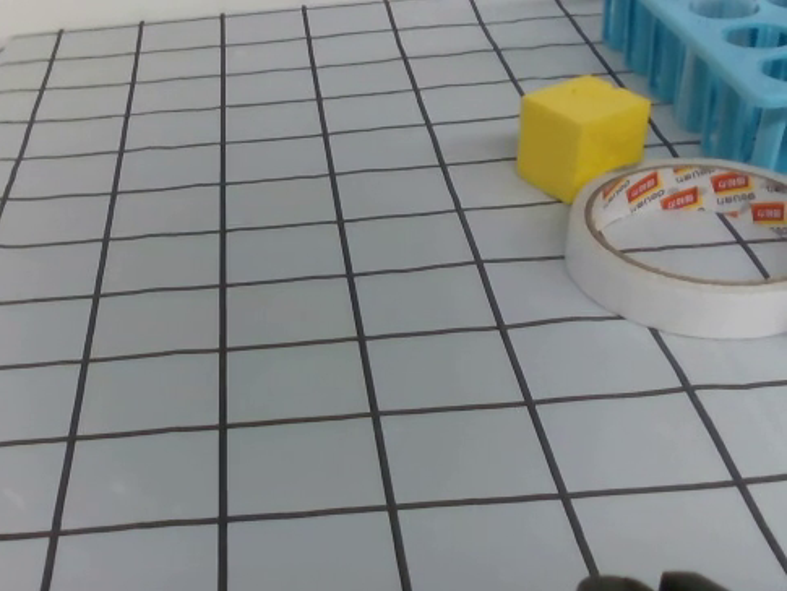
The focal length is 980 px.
Before I do anything, I need to know how wide the yellow cube @ (583, 125) is. [m] Answer in a sentence.
I'd estimate 0.051m.
What is the distance between the camera and the yellow cube @ (583, 125) (m)? Answer in a sentence.
It's about 0.401m away.
Distance of the tape roll @ (651, 296) from the lens (m)? Answer in a sentence.
Its depth is about 0.352m.
